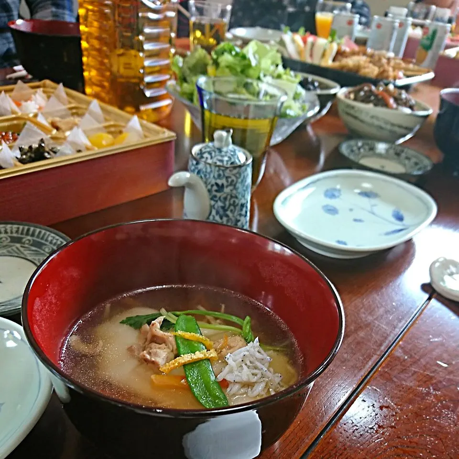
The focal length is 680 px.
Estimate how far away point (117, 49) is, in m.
0.82
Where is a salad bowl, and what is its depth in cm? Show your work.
Pixel: (280, 124)
Opposite edges: (167, 91), (312, 118)
Apparent span = sqrt((312 - 167)**2 + (118 - 91)**2) = 147 px
Physical span ~ 18.2 cm
Depth = focal length * physical span / apparent span = 680 * 18.2 / 147 = 84.2 cm
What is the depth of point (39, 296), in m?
0.48
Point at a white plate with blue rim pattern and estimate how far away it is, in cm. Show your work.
Pixel: (354, 212)
Opposite edges: (275, 212), (435, 212)
Apparent span = 435 - 275 = 160 px
Physical span ~ 17.3 cm
Depth = focal length * physical span / apparent span = 680 * 17.3 / 160 = 73.5 cm
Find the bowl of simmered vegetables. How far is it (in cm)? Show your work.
Pixel: (380, 113)
Opposite edges: (338, 105), (425, 119)
Apparent span = sqrt((425 - 338)**2 + (119 - 105)**2) = 88 px
Physical span ~ 11.8 cm
Depth = focal length * physical span / apparent span = 680 * 11.8 / 88 = 91.2 cm
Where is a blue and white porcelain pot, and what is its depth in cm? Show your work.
Pixel: (217, 182)
Opposite edges: (216, 130), (218, 222)
Apparent span = sqrt((218 - 216)**2 + (222 - 130)**2) = 92 px
Physical span ~ 8.6 cm
Depth = focal length * physical span / apparent span = 680 * 8.6 / 92 = 63.6 cm
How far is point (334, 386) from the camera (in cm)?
52.9
